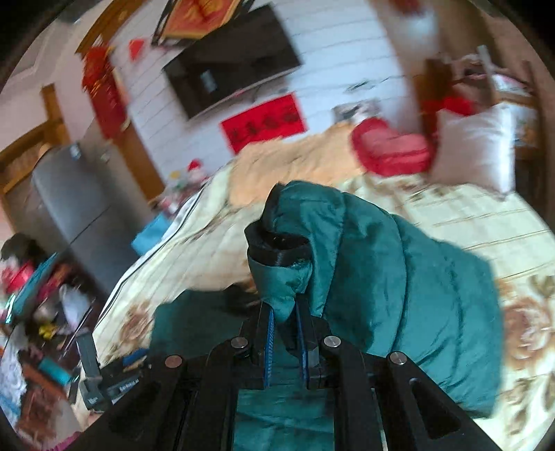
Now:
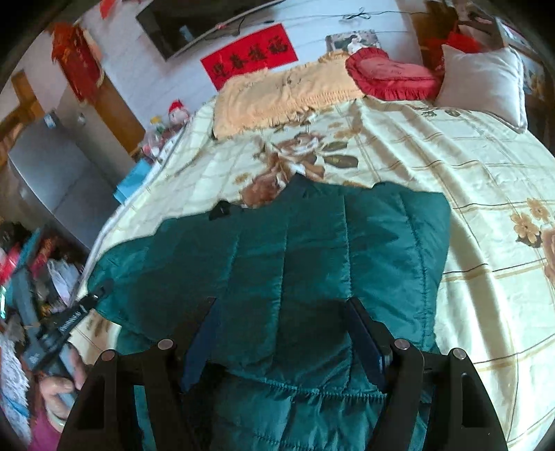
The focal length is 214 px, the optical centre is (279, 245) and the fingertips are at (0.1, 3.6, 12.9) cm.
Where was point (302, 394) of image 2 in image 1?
[281, 425]
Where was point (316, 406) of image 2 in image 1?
[290, 433]
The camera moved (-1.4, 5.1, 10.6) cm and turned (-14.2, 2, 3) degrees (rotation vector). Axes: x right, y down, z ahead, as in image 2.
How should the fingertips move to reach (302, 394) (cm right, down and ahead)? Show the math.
Same point in image 1: (281, 425)
Lens distortion: too large to triangulate
Depth by eye ≈ 14.3 cm
Right of the camera ≈ 1.9 cm
Down from the camera ≈ 12.1 cm
Offset = (right, down, depth) - fingertips = (1.9, 12.1, 14.3) - (0.1, 3.6, 12.9) = (1.8, 8.5, 1.4) cm
If I closed now, would that point be between the fingertips? no
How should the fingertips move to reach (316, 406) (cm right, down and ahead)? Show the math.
Same point in image 1: (290, 433)
Lens distortion: too large to triangulate
Depth by eye ≈ 13.2 cm
Right of the camera ≈ 2.9 cm
Down from the camera ≈ 12.6 cm
Offset = (right, down, depth) - fingertips = (2.9, 12.6, 13.2) - (0.1, 3.6, 12.9) = (2.8, 9.0, 0.3) cm
If I closed now, would that point be between the fingertips? no
